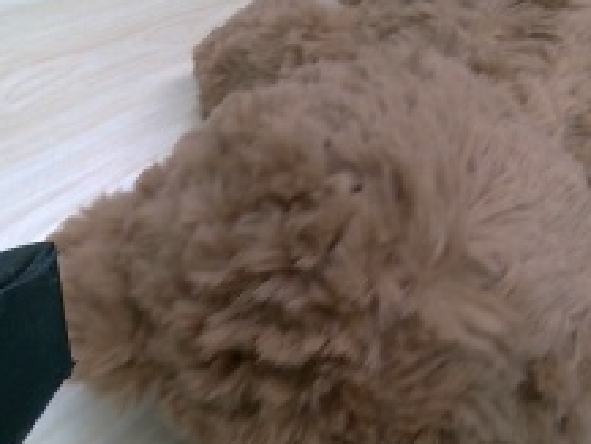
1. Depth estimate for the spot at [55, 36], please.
285 millimeters.
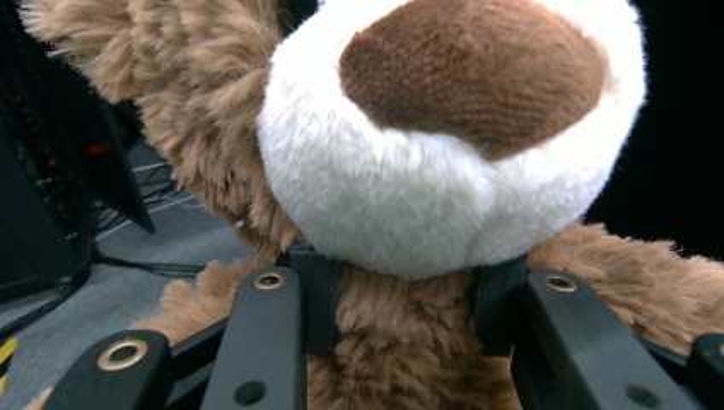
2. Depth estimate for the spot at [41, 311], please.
1320 millimeters.
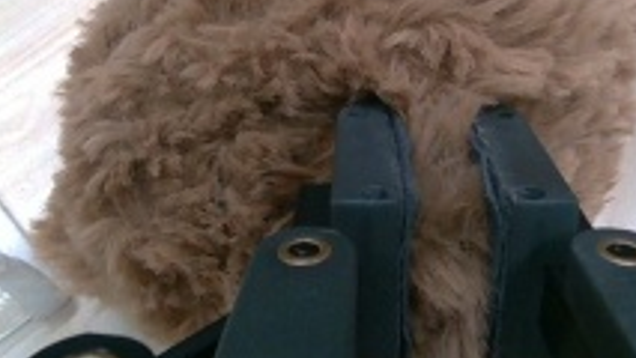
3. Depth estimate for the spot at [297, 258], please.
74 millimeters.
